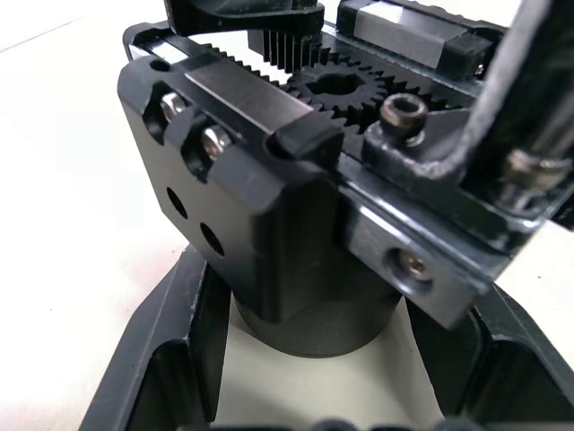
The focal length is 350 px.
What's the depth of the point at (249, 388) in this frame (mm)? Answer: 85mm
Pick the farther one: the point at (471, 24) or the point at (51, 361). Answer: the point at (51, 361)
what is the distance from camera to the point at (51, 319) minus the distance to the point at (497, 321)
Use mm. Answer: 33mm
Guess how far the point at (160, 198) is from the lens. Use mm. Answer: 67mm
